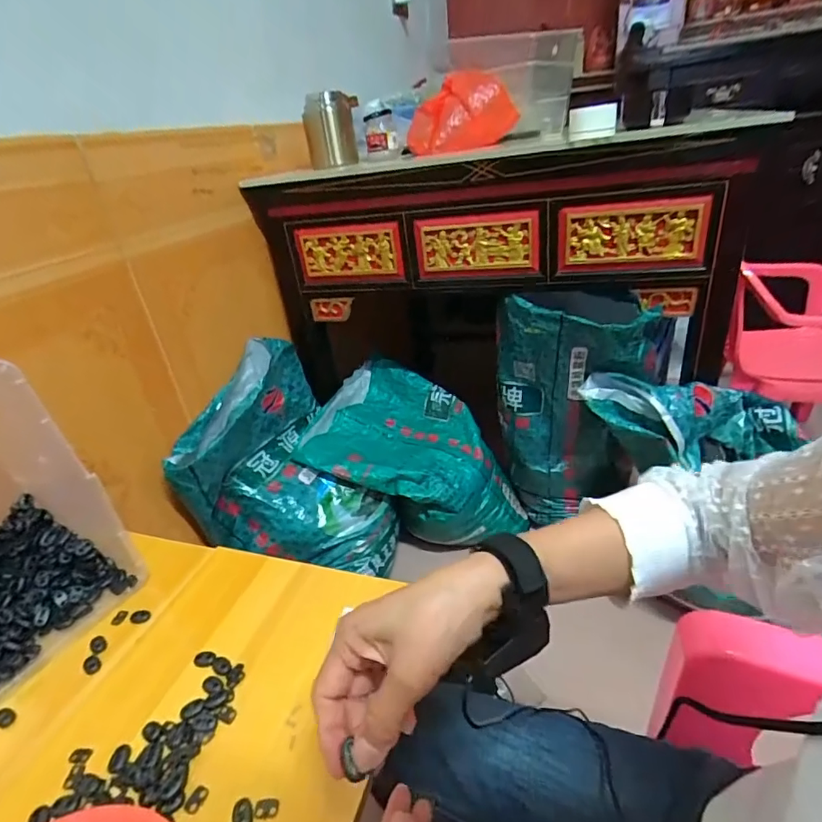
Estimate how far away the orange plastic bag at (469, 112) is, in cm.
103.2
